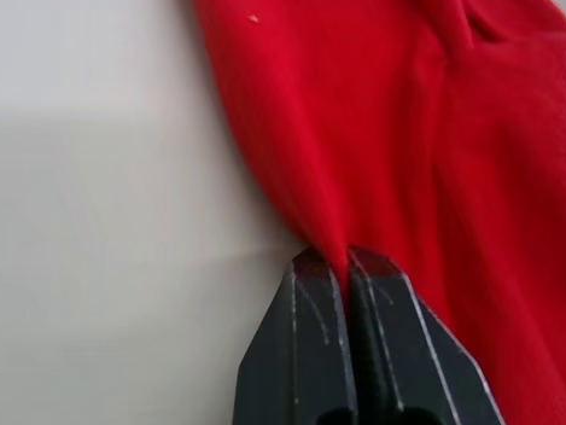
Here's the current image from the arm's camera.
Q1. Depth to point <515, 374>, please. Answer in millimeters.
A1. 88 mm

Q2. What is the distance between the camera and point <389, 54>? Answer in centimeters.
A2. 13.4 cm

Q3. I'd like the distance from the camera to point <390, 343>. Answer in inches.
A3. 2.5 in

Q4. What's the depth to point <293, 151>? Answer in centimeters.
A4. 10.0 cm

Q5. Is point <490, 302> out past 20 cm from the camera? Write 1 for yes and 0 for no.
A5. 0

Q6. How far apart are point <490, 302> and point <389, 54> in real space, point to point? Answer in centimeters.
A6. 7.4 cm

